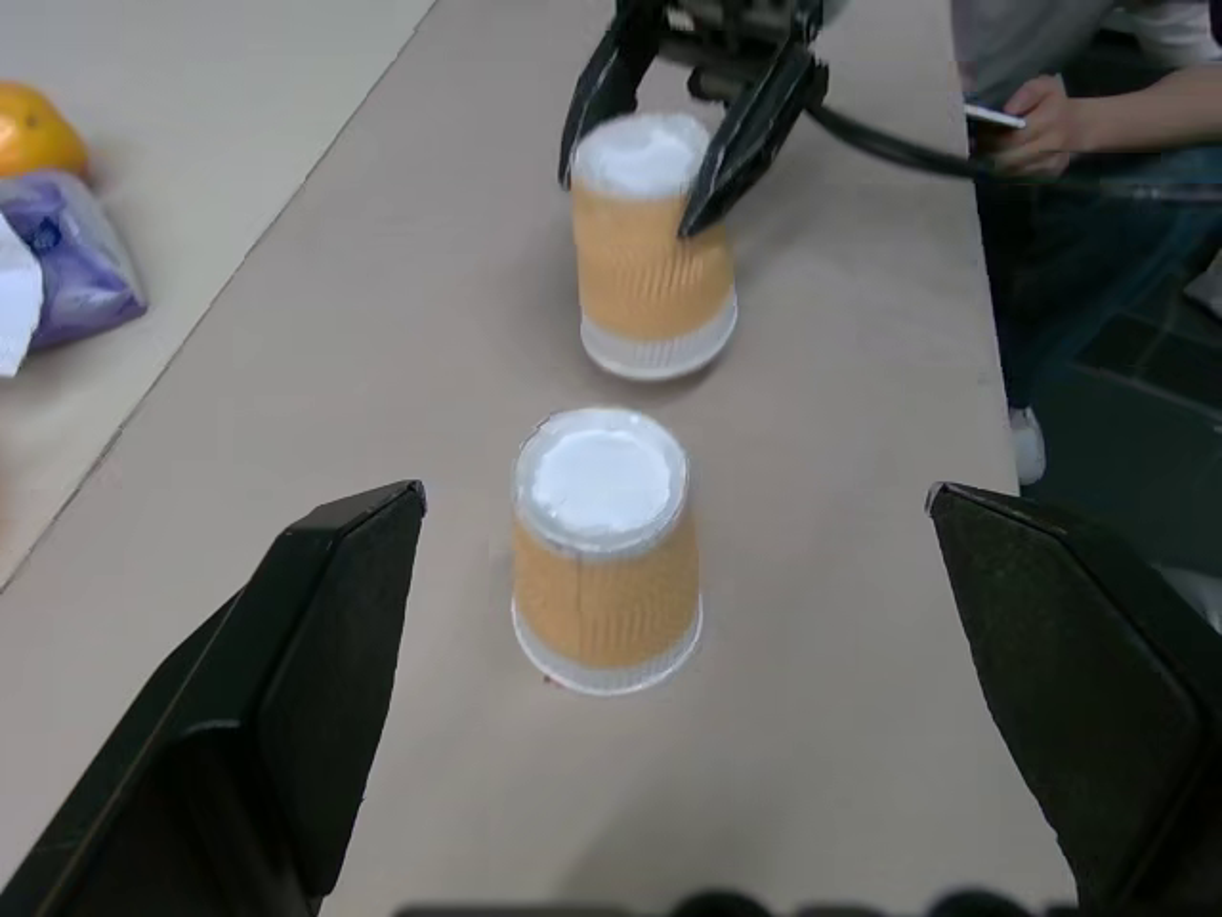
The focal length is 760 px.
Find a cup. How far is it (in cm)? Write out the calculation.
Pixel: (608, 612)
Opposite edges: (514, 552), (697, 552)
Size in pixels = 697 - 514 = 183 px
Physical size: about 5.6 cm
Distance = focal length * physical size / size in pixels = 760 * 5.6 / 183 = 23.3 cm
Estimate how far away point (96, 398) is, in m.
0.350
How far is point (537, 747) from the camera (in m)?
0.250
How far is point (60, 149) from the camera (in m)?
0.421
